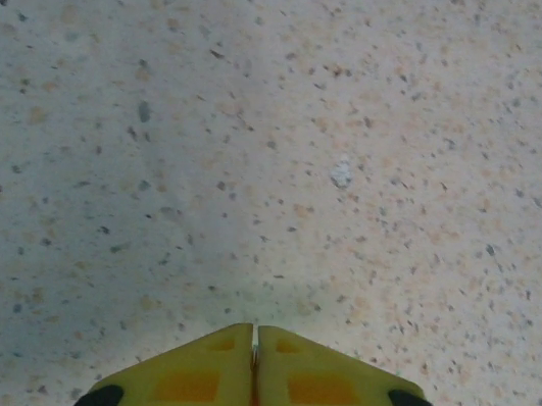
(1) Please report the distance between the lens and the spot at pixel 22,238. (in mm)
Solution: 96 mm
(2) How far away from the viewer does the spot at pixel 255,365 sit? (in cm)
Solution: 7 cm
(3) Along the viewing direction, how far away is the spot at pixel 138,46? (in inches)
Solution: 4 in
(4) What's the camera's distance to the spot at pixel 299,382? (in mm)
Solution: 71 mm
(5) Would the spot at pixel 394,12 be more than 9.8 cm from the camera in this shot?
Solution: yep
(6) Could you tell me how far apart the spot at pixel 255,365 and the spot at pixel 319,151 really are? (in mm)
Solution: 73 mm
